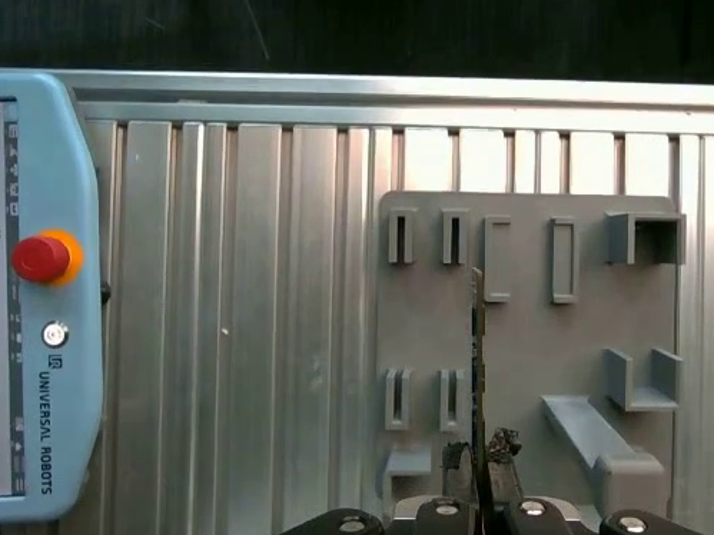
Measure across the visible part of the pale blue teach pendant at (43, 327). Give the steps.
Real span ≈ 28.9 cm
Edge pixels: (43, 73), (43, 519)
Span in the image = 519 - 73 = 446 px
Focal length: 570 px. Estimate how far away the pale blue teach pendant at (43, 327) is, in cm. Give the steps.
Distance = focal length * real span / span in the image = 570 * 28.9 / 446 = 36.9 cm
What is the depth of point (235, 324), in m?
0.399
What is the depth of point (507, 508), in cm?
11.6
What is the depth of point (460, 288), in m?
0.394
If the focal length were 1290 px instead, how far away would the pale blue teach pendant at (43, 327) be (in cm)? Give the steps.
Distance = focal length * real span / span in the image = 1290 * 28.9 / 446 = 83.6 cm
